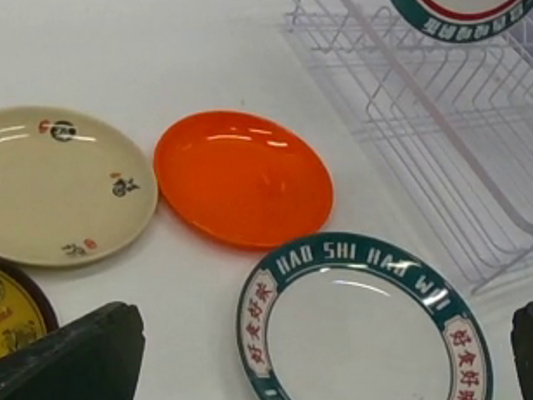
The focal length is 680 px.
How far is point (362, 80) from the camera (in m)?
0.742
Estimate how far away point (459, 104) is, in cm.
78.3
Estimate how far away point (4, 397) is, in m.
0.091
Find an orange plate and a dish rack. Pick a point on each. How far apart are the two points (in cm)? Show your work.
Orange plate: at (237, 175), depth ≈ 57.5 cm
Dish rack: at (526, 146), depth ≈ 78.3 cm
Gap across the image ≈ 30.3 cm
Depth gap = 78.3 − 57.5 = 20.8 cm
Straight-line distance = √(gap across the image² + depth gap²) = √(30.3² + 20.8²) = 36.8 cm
